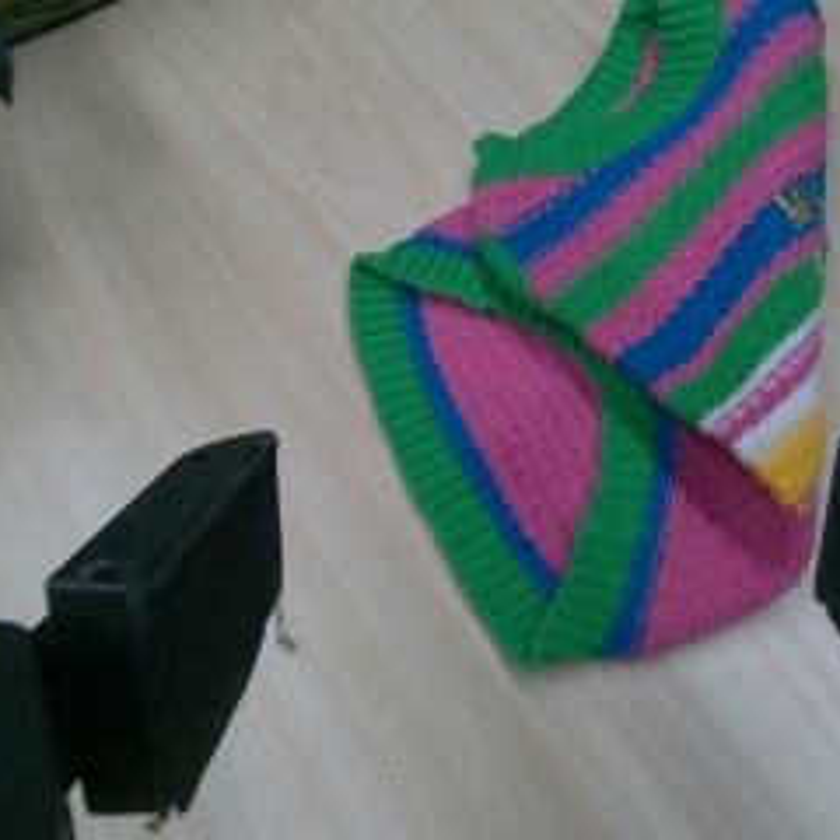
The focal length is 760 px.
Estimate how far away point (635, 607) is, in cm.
20.3
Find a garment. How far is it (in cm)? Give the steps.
Location: (586, 323)
Edge pixels: (355, 332), (817, 332)
Apparent size = 817 − 355 = 462 px
Physical size ≈ 13.9 cm
Distance from the camera = focal length × physical size / apparent size = 760 × 13.9 / 462 = 22.9 cm
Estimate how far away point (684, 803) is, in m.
0.188
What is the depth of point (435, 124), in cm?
29.3
